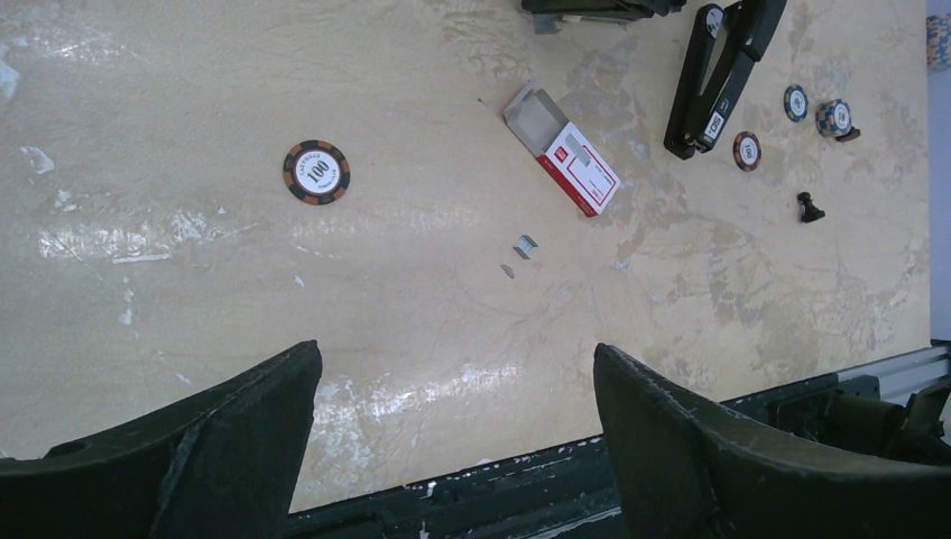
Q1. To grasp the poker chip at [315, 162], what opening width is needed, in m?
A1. Approx. 0.039m.

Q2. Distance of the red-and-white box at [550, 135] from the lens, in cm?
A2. Approx. 36.7cm.

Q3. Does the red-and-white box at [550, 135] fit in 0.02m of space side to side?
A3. No.

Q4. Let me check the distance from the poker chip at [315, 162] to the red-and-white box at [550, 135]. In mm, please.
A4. Approx. 173mm.

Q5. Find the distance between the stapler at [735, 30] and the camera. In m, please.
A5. Approx. 0.406m.

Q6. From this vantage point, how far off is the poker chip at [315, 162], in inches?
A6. Approx. 11.7in.

